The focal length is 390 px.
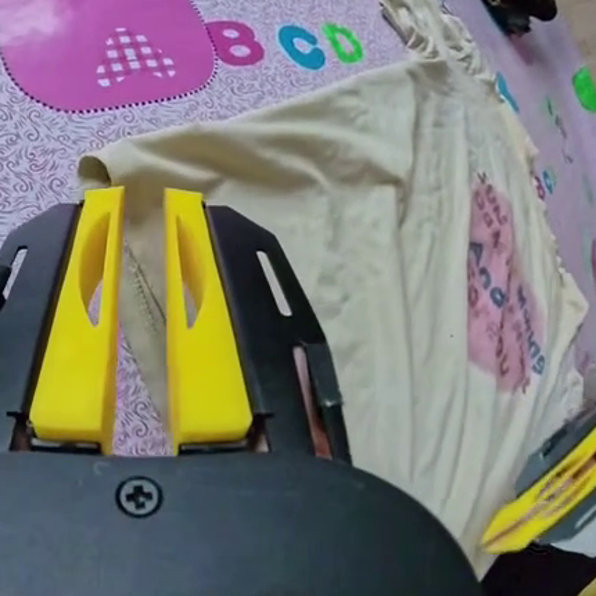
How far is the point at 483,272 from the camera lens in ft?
1.380

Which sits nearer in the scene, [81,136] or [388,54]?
[81,136]

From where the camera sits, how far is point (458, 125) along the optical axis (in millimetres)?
422

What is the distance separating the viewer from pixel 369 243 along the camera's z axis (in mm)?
301

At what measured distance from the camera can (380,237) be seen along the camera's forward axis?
12.17 inches

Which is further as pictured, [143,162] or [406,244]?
[406,244]

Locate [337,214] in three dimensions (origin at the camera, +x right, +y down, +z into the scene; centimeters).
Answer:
(3.0, -5.8, 28.3)

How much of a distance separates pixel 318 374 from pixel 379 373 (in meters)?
0.227

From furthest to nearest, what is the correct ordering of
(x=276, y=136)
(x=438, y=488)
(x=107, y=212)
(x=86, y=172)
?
(x=438, y=488) → (x=276, y=136) → (x=86, y=172) → (x=107, y=212)

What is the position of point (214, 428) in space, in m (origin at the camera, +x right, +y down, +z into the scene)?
(-0.014, 0.024, 0.070)

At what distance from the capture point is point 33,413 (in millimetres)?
58

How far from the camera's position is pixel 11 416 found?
0.183ft

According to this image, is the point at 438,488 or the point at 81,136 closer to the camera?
the point at 81,136

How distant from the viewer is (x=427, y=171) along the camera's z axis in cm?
36.6

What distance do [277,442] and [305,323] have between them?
2.9 centimetres

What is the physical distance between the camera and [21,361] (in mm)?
62

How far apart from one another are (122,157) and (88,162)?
0.019 m

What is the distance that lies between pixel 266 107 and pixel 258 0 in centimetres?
11.8

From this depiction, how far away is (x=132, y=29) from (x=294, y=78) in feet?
0.443

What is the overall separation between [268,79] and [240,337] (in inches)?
9.78

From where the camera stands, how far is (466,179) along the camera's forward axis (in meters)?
0.408

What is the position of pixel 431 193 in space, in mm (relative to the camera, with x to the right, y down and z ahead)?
(130, -91, 365)

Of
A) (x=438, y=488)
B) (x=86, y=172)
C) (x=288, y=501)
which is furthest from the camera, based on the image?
(x=438, y=488)
